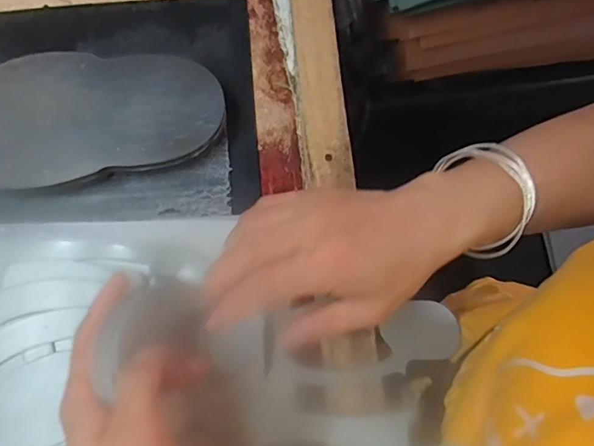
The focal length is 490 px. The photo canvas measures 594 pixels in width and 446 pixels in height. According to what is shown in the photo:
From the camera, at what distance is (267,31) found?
0.437m

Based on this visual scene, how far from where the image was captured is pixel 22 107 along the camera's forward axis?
14.52 inches

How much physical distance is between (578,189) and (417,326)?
0.494 feet

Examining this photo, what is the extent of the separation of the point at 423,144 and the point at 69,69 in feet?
3.000

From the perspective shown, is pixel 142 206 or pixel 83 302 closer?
pixel 83 302

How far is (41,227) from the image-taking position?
33.1cm

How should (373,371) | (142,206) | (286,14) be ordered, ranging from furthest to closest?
(286,14), (142,206), (373,371)

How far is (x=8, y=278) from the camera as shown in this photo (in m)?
0.316

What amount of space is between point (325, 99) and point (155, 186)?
15.6 cm

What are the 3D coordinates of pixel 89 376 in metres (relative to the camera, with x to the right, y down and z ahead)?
(-0.102, 0.075, 0.231)

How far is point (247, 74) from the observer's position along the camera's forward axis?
42.2 centimetres

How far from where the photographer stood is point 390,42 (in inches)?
32.75

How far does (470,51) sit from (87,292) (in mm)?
756

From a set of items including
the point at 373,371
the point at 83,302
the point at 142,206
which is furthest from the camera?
the point at 142,206

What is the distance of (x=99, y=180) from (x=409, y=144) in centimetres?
88.8

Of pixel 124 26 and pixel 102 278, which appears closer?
pixel 102 278

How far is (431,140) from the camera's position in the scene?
116.4 cm

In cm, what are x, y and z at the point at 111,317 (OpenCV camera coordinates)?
(-10.1, 5.1, 25.6)

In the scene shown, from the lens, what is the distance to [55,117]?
1.212ft

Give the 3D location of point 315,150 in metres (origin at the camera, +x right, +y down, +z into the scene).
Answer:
(0.014, -0.057, 0.392)

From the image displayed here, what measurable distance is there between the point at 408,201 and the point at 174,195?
19.7cm

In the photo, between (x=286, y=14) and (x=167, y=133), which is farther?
(x=286, y=14)

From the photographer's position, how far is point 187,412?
301mm
